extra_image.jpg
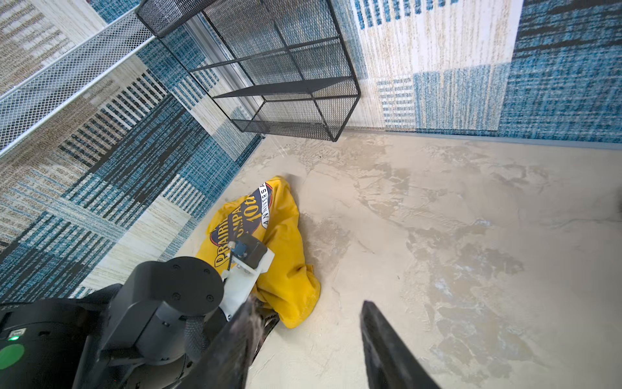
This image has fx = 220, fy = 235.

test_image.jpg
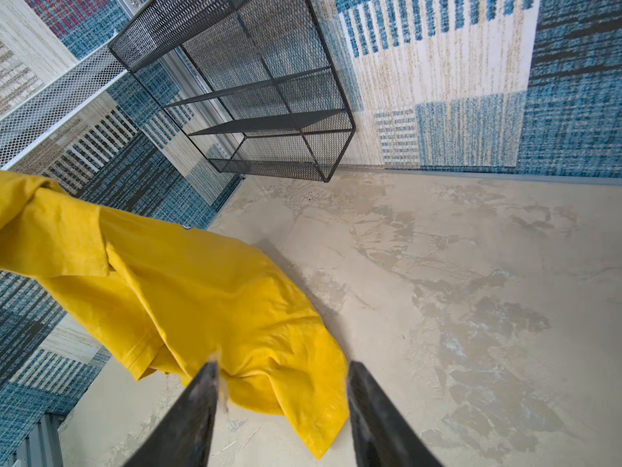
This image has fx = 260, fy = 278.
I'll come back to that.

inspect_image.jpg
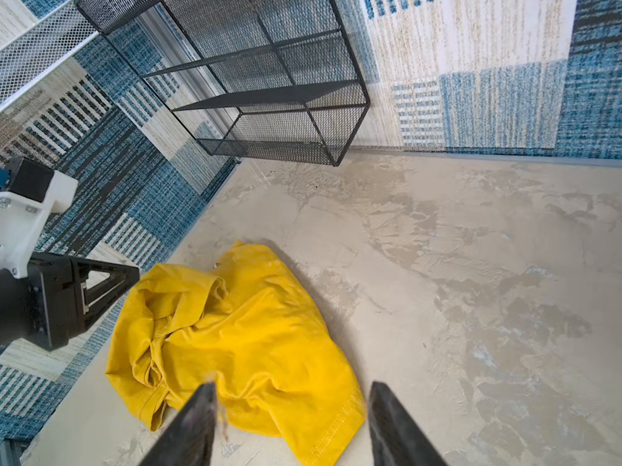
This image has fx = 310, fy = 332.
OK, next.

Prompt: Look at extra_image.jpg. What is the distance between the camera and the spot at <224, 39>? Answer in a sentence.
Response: The depth at the spot at <224, 39> is 54.1 cm.

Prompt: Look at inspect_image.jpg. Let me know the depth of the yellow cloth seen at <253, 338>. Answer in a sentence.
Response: The range from the camera to the yellow cloth seen at <253, 338> is 39.0 cm.

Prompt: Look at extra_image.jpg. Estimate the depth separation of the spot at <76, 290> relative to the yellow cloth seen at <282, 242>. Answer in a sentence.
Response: Relative to the camera, the spot at <76, 290> is deeper than the yellow cloth seen at <282, 242> by 14.4 cm.

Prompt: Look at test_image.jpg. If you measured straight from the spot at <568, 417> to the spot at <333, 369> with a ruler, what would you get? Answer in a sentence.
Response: The vector from the spot at <568, 417> to the spot at <333, 369> has a length of 20.9 cm.

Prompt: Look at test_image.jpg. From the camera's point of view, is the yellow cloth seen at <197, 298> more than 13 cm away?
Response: yes

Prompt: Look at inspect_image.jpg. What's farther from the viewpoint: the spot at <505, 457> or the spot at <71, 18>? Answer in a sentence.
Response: Between the spot at <505, 457> and the spot at <71, 18>, the greater distance from the camera belongs to the spot at <71, 18>.

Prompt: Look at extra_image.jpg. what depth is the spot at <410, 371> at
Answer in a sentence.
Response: The distance between the lens and the spot at <410, 371> is 6.0 cm.

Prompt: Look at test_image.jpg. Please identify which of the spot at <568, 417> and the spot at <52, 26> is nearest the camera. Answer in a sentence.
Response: Of the spot at <568, 417> and the spot at <52, 26>, the shallower in depth is the spot at <568, 417>.

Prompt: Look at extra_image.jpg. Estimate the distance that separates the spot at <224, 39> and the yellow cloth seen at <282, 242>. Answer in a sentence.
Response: As the crow flies, the spot at <224, 39> to the yellow cloth seen at <282, 242> is 49.5 cm.

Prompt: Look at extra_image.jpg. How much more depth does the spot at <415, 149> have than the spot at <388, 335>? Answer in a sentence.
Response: The difference in camera distance, the spot at <415, 149> minus the spot at <388, 335>, is 34.7 cm.

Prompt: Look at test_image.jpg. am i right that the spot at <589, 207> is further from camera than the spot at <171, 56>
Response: no

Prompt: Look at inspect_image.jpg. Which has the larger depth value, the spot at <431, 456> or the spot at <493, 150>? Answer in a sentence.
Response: Given the spot at <431, 456> and the spot at <493, 150>, the farther one from the lens is the spot at <493, 150>.

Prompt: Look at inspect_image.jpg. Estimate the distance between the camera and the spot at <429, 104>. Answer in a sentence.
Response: The spot at <429, 104> appears at a camera distance of 45.2 cm.

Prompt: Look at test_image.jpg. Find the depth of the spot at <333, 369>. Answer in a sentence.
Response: The camera is separated from the spot at <333, 369> by 32.7 cm.

